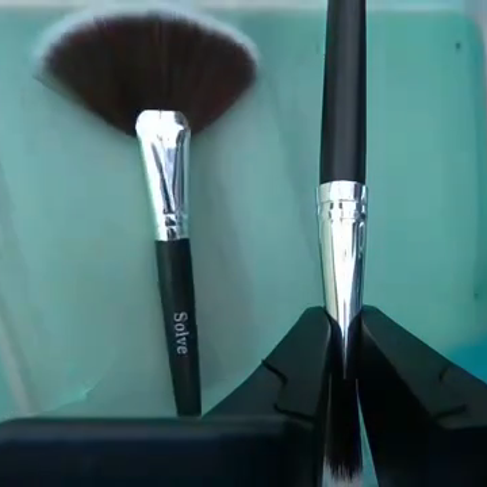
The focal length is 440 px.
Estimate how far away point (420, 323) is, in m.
0.222
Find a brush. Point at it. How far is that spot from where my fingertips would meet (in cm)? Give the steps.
Where the fingertips would meet: pixel (343, 324), depth ≈ 11.0 cm
Brush: pixel (342, 207), depth ≈ 9.9 cm
Forward = object depth - fingertip depth = 9.9 - 11.0 = -1.1 cm
Right of the fingertips ≈ -0.1 cm
Down from the fingertips ≈ -2.8 cm
Straight-line distance = sqrt(forward^2 + right^2 + down^2) = sqrt((-1.1)^2 + (-0.1)^2 + (-2.8)^2) = 3.0 cm
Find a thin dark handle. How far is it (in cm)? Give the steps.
Position in the image: (342, 141)
Edge pixels: (323, 91), (365, 92)
Size in the image = sqrt((365 - 323)^2 + (92 - 91)^2) = 42 px
Actual size ≈ 1.0 cm
Distance = focal length * actual size / size in the image = 440 * 1.0 / 42 = 10.5 cm
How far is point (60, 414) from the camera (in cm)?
15.4
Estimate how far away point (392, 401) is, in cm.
7.4
